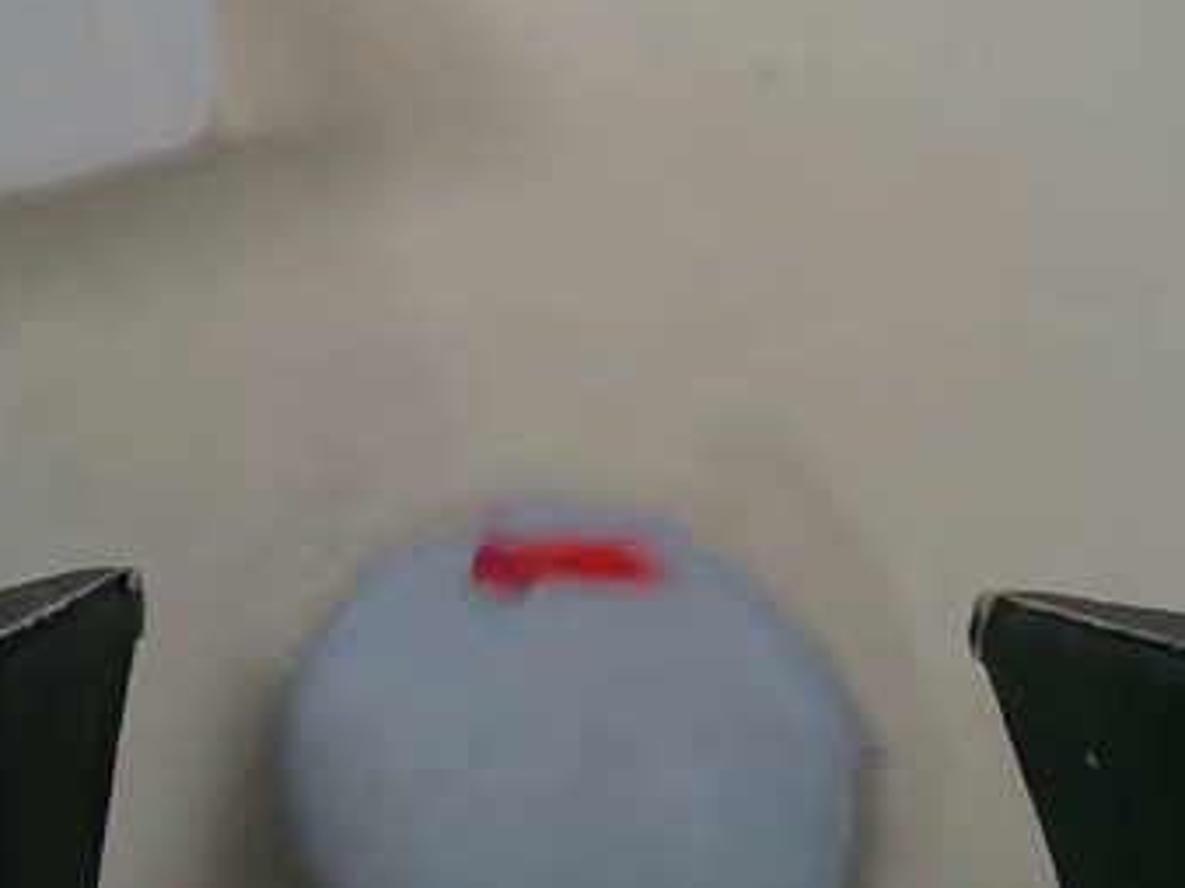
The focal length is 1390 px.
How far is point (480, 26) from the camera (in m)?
0.184
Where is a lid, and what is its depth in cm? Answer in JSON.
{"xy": [571, 788], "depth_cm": 11.6}
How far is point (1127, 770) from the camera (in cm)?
8.3
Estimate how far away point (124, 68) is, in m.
0.162
